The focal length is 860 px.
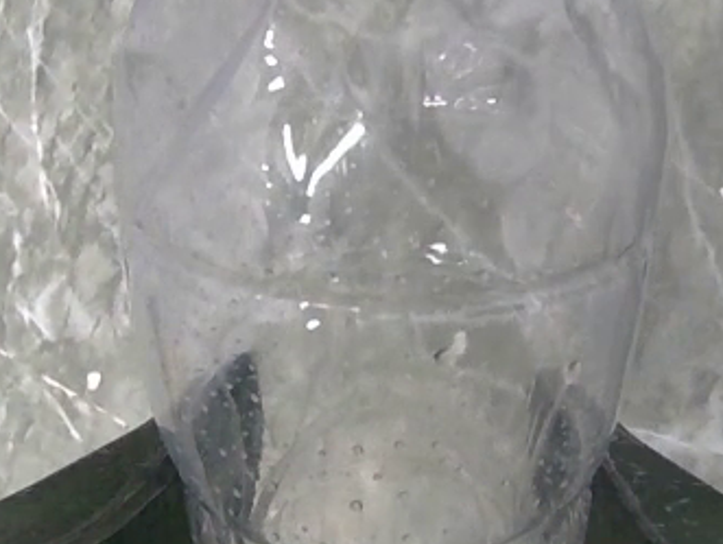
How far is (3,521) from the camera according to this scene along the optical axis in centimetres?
8.3

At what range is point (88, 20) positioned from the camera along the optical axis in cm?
35.4

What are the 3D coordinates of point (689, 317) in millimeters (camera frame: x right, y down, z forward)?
(110, 15, 279)

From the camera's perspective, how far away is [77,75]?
0.353m

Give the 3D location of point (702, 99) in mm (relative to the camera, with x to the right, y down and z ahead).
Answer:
(118, -60, 287)

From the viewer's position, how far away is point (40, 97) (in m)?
0.356

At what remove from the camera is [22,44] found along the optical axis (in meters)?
0.361

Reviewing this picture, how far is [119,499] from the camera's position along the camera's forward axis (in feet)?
0.305

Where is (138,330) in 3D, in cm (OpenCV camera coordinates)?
(-8.4, 2.2, 33.3)

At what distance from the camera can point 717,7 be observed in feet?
0.948

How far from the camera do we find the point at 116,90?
1.135 ft

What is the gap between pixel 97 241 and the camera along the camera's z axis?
1.119 feet
